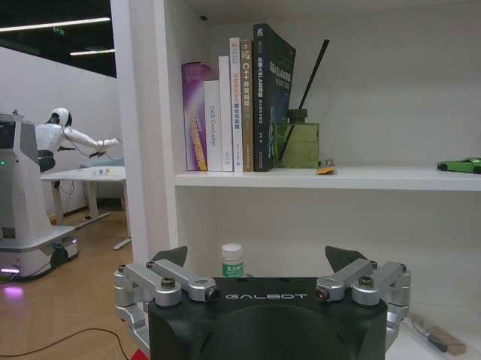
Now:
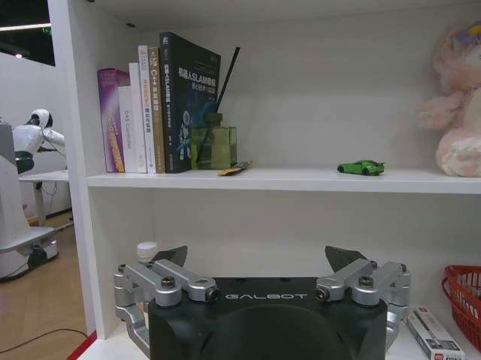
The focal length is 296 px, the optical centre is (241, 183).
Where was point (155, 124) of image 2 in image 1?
[245, 120]
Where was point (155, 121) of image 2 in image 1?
[245, 117]
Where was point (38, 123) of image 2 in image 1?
[58, 122]
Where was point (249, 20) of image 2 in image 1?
[330, 12]
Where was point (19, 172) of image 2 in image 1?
[42, 171]
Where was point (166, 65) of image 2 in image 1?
[260, 58]
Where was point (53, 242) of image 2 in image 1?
[74, 241]
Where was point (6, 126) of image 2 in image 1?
[30, 125]
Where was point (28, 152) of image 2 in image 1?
[50, 151]
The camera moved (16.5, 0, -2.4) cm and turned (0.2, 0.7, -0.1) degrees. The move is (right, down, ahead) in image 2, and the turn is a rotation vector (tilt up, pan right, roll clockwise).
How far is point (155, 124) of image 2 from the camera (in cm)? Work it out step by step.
Match in image 1: (245, 120)
Lens distortion: small
Without the rotation = (245, 120) rotated by (-0.2, -0.7, 0.1) degrees = (241, 121)
Shift in x = 241 - 155 = 86 px
Pixels from centre = 241 - 241 = 0 px
Depth = (focal length × move right - pixels from centre × move ahead) / shift = (296 × 16.5 - 0 × (-2.4)) / 86 = (4884 - 0) / 86 = 4884 / 86 = 56.8 cm
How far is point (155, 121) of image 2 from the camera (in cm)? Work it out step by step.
Match in image 1: (245, 117)
Lens distortion: small
Without the rotation = (245, 117) rotated by (-0.2, -0.7, 0.1) degrees = (241, 118)
Shift in x = 241 - 155 = 86 px
Pixels from centre = 241 - 241 = 0 px
Depth = (focal length × move right - pixels from centre × move ahead) / shift = (296 × 16.5 - 0 × (-2.4)) / 86 = (4884 - 0) / 86 = 4884 / 86 = 56.8 cm
